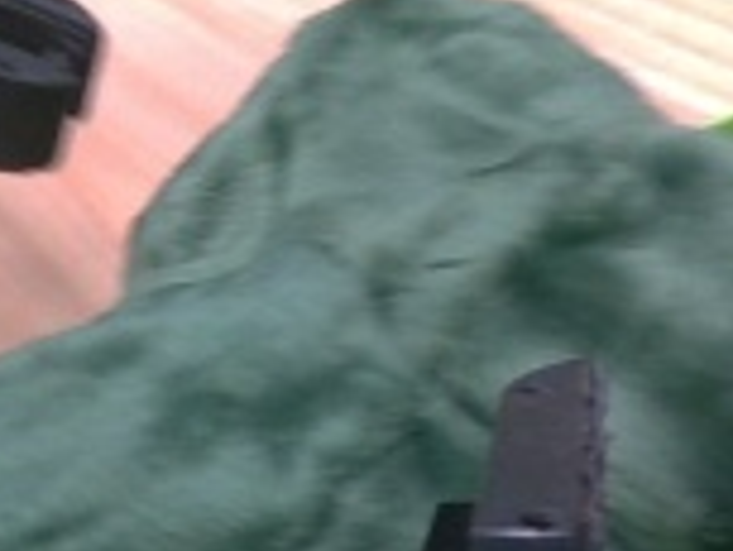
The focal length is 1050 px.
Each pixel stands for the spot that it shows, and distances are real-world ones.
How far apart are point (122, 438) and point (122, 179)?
0.17 metres

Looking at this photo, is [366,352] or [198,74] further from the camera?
[198,74]

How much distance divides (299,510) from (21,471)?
0.134 feet

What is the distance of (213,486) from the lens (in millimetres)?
144

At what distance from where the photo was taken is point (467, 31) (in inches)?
7.56

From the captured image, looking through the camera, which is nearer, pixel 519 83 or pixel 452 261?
pixel 452 261

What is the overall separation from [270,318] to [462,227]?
31 mm

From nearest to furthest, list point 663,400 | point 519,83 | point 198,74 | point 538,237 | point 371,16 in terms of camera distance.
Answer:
point 663,400
point 538,237
point 519,83
point 371,16
point 198,74

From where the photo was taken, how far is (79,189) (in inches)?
12.41

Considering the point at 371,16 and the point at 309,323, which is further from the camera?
the point at 371,16

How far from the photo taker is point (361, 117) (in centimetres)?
19.2

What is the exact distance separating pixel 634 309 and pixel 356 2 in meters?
0.10

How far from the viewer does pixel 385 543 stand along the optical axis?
0.440ft

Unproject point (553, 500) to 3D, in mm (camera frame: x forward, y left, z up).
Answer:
(76, -14, -17)

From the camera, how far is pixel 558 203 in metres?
0.15

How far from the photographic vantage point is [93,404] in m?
0.16

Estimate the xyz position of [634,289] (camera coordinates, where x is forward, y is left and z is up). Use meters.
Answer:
(0.142, -0.037, -0.002)

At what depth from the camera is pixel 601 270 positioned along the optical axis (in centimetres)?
14.6

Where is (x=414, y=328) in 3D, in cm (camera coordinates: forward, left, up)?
(14.9, -0.7, -0.7)

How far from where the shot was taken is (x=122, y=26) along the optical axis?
1.207ft

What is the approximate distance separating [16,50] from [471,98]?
10.1cm

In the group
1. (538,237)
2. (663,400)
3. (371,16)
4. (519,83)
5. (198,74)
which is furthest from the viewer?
(198,74)

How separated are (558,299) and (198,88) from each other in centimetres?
20.2
